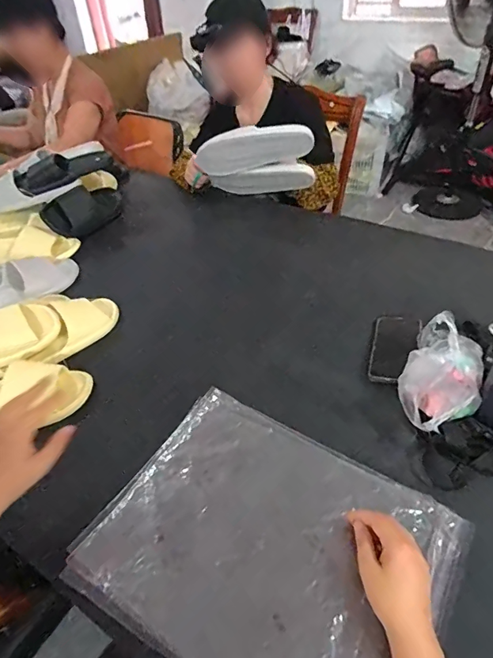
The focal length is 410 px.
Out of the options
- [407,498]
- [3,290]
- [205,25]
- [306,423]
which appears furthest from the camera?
[205,25]

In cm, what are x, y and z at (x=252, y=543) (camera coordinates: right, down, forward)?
(0.7, 26.0, 49.6)

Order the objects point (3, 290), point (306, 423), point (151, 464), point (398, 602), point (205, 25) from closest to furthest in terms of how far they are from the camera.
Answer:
1. point (398, 602)
2. point (151, 464)
3. point (306, 423)
4. point (3, 290)
5. point (205, 25)

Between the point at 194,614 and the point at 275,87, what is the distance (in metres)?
1.32

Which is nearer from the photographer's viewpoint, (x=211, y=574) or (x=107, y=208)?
(x=211, y=574)

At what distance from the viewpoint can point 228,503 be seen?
20.98 inches

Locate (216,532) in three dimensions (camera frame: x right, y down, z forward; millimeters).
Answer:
(-37, 251, 508)

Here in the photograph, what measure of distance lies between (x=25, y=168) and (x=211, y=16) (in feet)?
2.11

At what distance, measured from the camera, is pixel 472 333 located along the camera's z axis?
72.4 cm

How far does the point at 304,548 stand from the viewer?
486 millimetres

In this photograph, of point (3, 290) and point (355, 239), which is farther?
point (355, 239)

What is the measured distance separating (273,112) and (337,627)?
1.30m

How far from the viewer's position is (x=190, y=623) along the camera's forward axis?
0.44 meters

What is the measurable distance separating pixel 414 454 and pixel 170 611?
0.37 m

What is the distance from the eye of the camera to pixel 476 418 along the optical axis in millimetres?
579

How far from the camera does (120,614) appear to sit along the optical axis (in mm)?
447

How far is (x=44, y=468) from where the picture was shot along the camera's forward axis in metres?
0.50

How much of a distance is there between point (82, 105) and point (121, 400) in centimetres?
128.0

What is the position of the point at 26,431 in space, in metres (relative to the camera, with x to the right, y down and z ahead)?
(-0.266, 0.124, 0.496)

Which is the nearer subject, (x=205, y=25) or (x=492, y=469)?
(x=492, y=469)

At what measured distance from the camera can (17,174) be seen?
1072 mm

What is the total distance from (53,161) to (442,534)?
3.814 ft

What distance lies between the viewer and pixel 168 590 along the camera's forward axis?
463 mm
